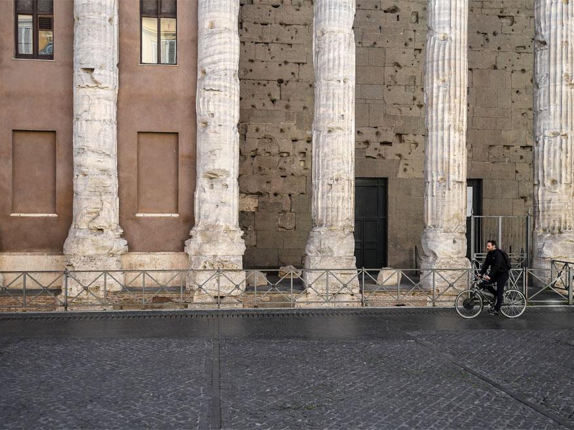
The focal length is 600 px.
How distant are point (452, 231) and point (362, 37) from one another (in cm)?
678

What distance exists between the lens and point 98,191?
480 inches

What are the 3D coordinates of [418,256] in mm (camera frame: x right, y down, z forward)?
(3719, 1180, 16886)

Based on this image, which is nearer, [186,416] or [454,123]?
[186,416]

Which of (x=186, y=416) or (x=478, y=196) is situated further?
(x=478, y=196)

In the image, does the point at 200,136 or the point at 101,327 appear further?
the point at 200,136

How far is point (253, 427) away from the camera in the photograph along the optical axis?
520 cm

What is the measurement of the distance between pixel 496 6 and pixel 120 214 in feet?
40.9

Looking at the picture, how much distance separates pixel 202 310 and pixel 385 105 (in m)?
9.19

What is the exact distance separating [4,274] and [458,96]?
1043 cm

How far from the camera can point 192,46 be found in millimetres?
13096

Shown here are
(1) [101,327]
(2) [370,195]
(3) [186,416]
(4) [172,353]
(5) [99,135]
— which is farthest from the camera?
(2) [370,195]

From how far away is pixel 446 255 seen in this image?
12941mm

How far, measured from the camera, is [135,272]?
12379 millimetres

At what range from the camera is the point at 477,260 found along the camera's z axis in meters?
14.3

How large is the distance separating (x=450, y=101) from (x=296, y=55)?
17.0ft

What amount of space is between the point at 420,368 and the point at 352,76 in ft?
24.6

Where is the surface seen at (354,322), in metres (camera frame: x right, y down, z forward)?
(1.11, 1.76, 9.73)

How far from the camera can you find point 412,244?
1704cm

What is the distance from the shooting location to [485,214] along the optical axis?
1765 centimetres

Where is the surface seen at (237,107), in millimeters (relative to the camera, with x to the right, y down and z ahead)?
(-1054, -2261, 12587)

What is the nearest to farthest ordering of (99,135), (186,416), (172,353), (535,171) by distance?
(186,416) < (172,353) < (99,135) < (535,171)

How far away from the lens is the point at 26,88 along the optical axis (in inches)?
500
